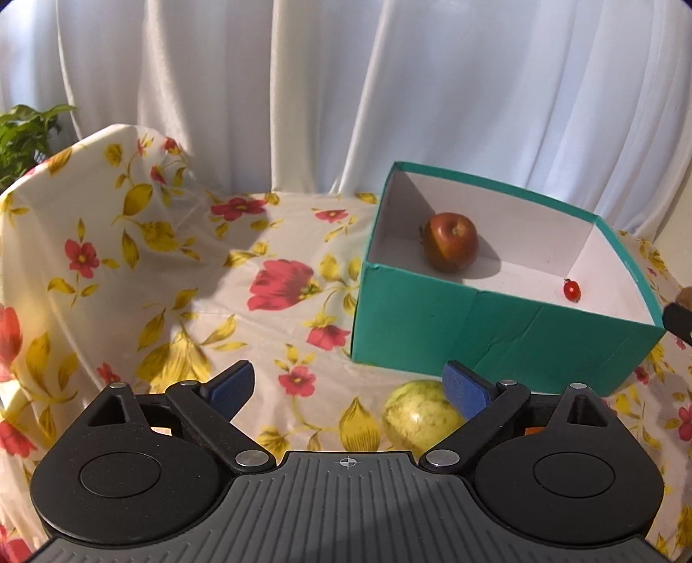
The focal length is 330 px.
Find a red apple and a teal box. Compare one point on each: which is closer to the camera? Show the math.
Red apple: at (451, 248), depth ≈ 34.5 cm
Teal box: at (498, 334), depth ≈ 21.6 cm
Compare the depths: 21.6 < 34.5
Answer: teal box
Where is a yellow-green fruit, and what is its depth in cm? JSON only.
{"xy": [418, 416], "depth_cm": 18.8}
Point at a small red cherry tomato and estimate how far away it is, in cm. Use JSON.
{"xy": [572, 289], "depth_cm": 34.8}
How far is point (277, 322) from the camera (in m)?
0.307
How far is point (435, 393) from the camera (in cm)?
19.9
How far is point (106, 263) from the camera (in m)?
0.270
